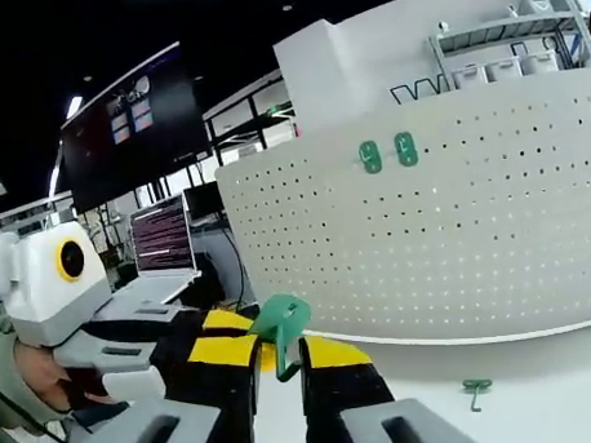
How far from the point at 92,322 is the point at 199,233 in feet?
9.282

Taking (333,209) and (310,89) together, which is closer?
(333,209)

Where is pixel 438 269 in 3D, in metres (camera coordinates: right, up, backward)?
(0.204, -0.069, -0.349)

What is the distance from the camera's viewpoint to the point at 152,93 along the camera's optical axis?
615 millimetres

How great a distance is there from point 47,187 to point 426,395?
235.82 inches

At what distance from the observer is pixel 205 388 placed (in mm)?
62

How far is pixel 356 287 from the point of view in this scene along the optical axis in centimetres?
43.5

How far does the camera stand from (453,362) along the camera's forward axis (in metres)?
0.324

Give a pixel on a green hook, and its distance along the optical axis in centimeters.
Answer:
(281, 326), 12.4 centimeters

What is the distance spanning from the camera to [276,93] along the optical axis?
12.305ft

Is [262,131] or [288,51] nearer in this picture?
[288,51]

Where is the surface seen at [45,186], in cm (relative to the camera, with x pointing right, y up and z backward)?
(-474.1, 60.6, -355.5)

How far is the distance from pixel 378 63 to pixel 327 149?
8.746 ft

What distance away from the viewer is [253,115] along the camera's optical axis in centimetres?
404.9

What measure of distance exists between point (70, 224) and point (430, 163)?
372 mm

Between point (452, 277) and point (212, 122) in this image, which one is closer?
point (452, 277)

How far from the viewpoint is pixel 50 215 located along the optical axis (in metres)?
3.793

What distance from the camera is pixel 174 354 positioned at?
11.6cm
